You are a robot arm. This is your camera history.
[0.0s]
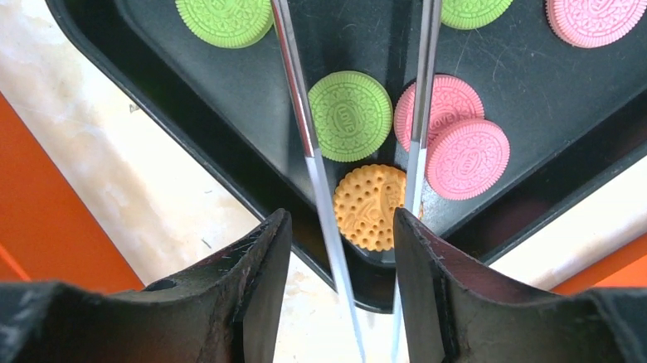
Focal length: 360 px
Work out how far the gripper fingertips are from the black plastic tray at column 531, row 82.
approx. 11.8 centimeters
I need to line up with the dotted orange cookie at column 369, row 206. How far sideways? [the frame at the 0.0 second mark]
right: 1.3 centimeters
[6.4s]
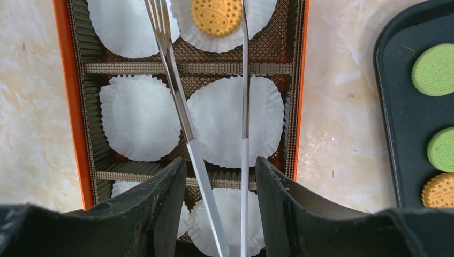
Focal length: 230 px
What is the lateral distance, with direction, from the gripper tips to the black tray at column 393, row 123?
right: 16.6 centimeters
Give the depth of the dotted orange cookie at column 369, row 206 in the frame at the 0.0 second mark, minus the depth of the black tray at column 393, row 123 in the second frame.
-3.4 centimeters
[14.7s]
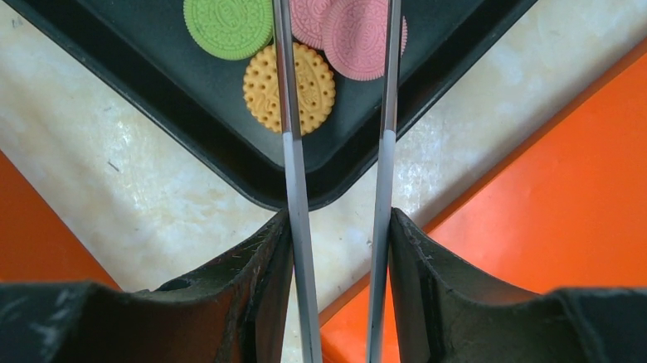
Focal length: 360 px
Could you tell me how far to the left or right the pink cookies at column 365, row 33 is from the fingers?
right: 1.1 centimeters
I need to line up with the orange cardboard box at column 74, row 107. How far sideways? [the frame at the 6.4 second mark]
left: 13.2 centimeters
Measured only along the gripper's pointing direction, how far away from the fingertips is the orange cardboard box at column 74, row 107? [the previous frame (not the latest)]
approx. 6.7 centimeters
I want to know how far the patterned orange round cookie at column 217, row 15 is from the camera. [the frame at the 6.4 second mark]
approx. 21.0 centimeters
